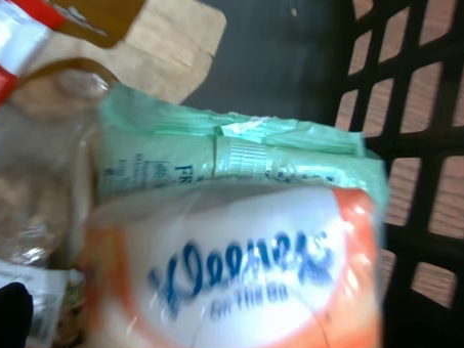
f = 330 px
In the wrist-mounted camera's picture, how far above or below the tool's aim does the teal wipes packet @ column 165, row 144 appear?
Roughly 4.6 centimeters up.
how far away is the teal wipes packet @ column 165, row 144 from the camera in this shot
Estimated at 7.9 centimeters.
